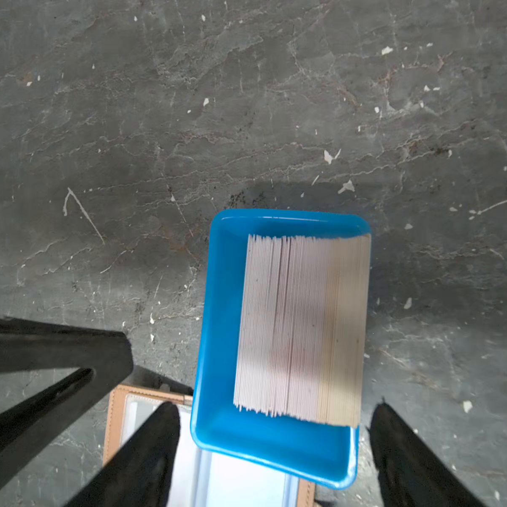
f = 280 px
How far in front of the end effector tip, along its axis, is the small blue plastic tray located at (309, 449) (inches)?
The small blue plastic tray located at (309, 449): 1.4 inches.

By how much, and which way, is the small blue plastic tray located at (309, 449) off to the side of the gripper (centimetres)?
My estimate is 1.6 centimetres to the right.

